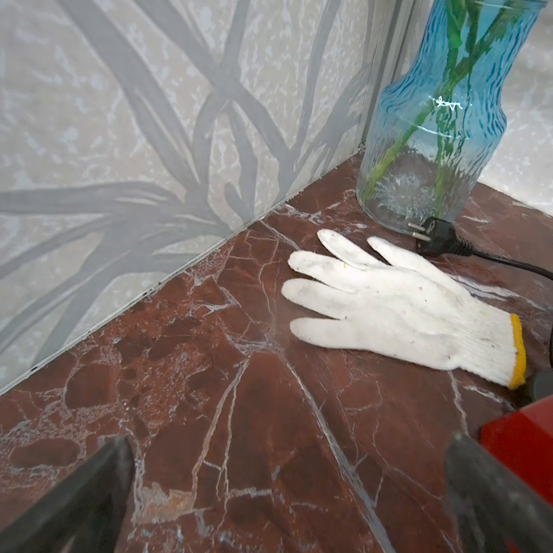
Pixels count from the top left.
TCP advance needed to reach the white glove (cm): 16.9
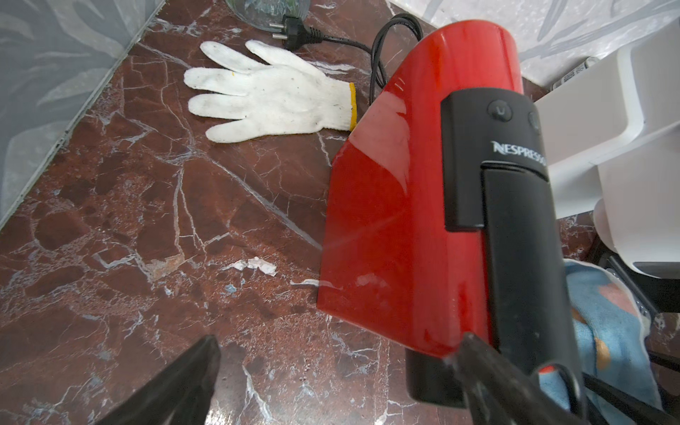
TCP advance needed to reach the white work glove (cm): 27.3
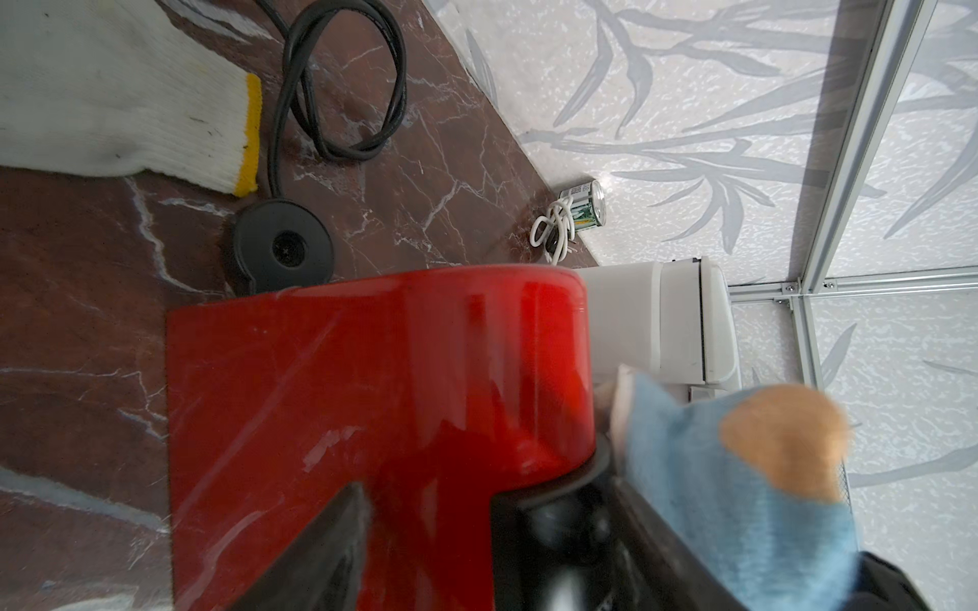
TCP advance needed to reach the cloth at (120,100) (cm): 12.2
